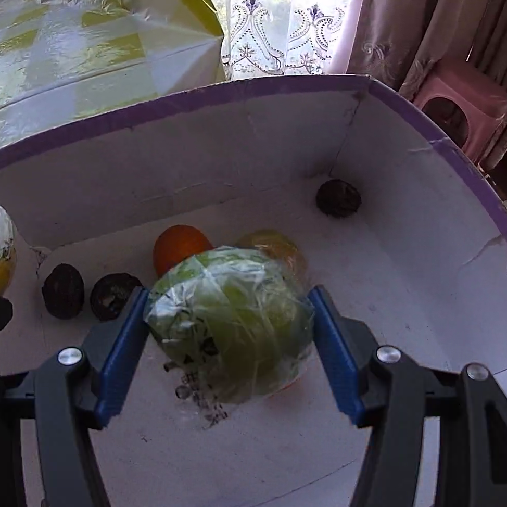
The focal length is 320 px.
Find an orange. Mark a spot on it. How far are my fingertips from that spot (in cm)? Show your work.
Where the fingertips would meet: at (233, 302), depth ~ 12.9 cm
Orange: at (178, 243), depth ~ 21.5 cm
Ahead = object depth - fingertip depth = 21.5 - 12.9 = 8.6 cm
Right of the fingertips ~ -3.7 cm
Down from the fingertips ~ -1.7 cm
Distance = sqrt(ahead**2 + right**2 + down**2) = sqrt(8.6**2 + (-3.7)**2 + (-1.7)**2) = 9.5 cm
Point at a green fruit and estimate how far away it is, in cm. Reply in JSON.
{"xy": [227, 313], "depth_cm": 9.0}
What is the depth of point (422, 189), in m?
0.210
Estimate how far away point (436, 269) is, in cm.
20.8
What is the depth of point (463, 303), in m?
0.185
